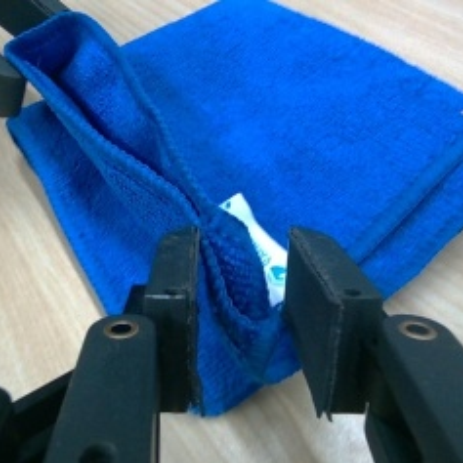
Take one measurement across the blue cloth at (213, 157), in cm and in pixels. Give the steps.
Physical size ≈ 14.1 cm
Edge pixels: (84, 269), (354, 37)
Apparent size = sqrt((354 - 84)^2 + (269 - 37)^2) = 356 px
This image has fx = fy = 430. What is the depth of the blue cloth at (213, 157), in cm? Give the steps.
Depth = focal length * physical size / apparent size = 430 * 14.1 / 356 = 17.0 cm
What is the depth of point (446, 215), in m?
0.130
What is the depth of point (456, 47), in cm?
19.9
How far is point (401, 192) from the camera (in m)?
0.135
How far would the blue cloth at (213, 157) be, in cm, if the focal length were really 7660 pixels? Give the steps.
Depth = focal length * physical size / apparent size = 7660 * 14.1 / 356 = 303.4 cm
